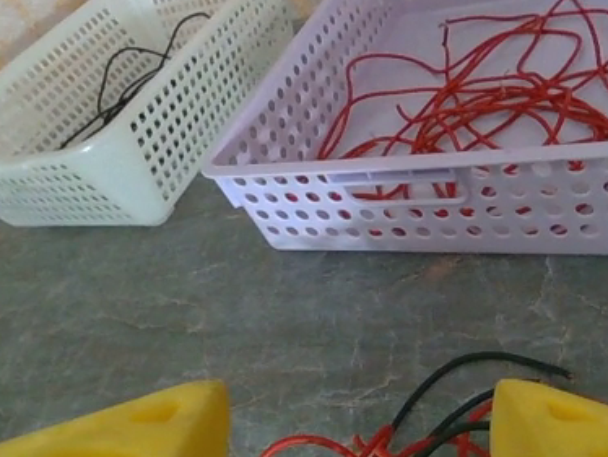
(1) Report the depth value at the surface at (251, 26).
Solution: 22.1 inches.
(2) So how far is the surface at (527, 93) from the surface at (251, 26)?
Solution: About 10.2 inches, straight-line.
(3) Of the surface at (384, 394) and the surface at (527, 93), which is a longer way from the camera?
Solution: My answer is the surface at (527, 93).
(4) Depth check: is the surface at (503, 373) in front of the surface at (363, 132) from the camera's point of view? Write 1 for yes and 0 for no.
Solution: 1
